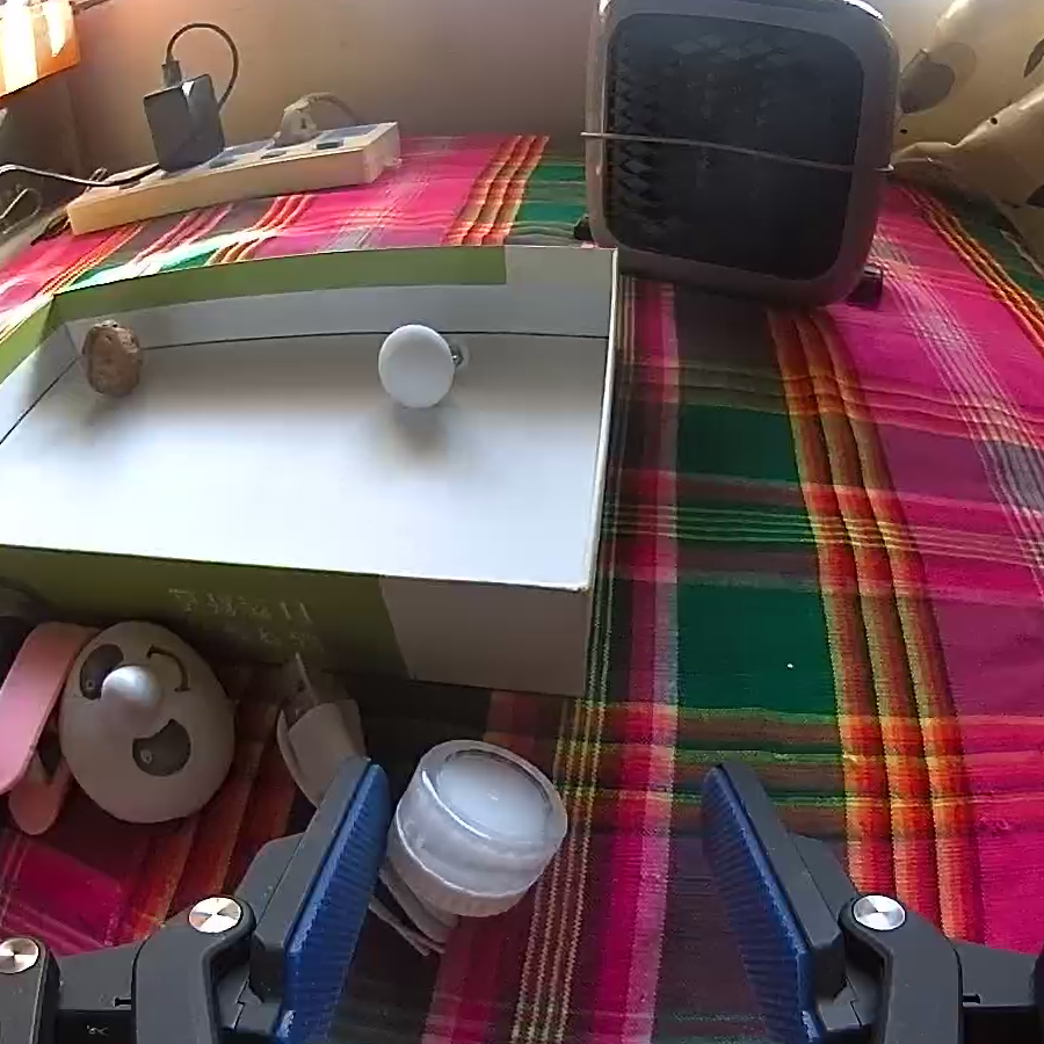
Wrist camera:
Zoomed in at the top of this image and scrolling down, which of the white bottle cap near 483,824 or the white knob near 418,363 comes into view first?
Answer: the white knob
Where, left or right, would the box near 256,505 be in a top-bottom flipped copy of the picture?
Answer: left
